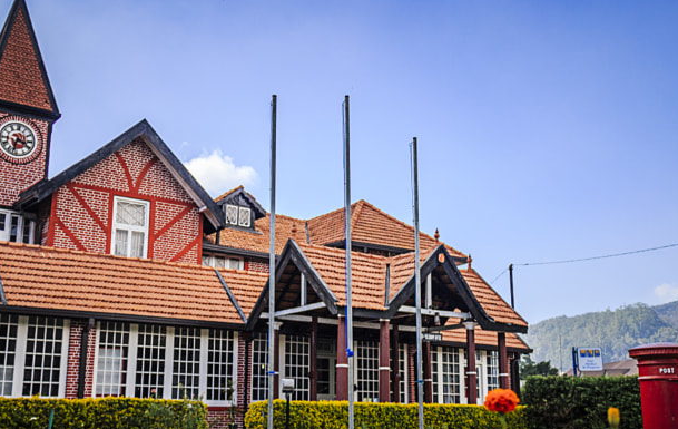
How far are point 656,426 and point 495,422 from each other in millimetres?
8682

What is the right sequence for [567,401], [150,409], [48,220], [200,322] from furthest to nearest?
[48,220] → [200,322] → [567,401] → [150,409]

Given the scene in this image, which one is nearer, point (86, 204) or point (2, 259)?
point (2, 259)

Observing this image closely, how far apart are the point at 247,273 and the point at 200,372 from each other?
415 centimetres

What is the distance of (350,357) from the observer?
1272 centimetres

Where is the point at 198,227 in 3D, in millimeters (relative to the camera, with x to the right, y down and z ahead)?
(-5110, 502, 25288)

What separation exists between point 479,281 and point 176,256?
415 inches

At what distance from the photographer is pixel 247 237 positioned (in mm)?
29584

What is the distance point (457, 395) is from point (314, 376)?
7.91m

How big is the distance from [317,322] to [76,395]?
6.20 m

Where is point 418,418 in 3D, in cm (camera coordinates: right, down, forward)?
(176, 455, 1528)

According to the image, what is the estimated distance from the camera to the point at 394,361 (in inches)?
737

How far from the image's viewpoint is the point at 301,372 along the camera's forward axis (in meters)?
20.4

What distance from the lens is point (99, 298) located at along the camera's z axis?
17.5 m

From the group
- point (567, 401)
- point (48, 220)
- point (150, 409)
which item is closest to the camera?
point (150, 409)

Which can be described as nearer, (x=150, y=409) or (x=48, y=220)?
(x=150, y=409)

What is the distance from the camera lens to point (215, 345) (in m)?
18.9

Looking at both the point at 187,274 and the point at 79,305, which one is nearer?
the point at 79,305

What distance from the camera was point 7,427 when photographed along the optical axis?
12.0 meters

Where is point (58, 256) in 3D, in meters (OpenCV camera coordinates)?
(-7.45, 1.13, 18.39)

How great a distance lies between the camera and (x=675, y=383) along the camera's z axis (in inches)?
296

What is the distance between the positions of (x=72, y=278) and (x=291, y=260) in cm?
587

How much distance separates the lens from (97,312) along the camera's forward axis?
1696cm
